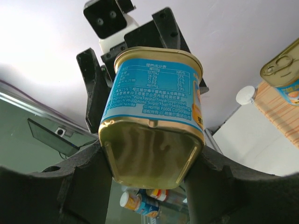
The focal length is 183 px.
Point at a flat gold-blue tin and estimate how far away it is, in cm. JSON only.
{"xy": [154, 93], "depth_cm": 8.8}
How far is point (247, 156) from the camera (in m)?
0.624
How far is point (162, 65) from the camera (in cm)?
9.9
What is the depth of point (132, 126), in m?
0.082
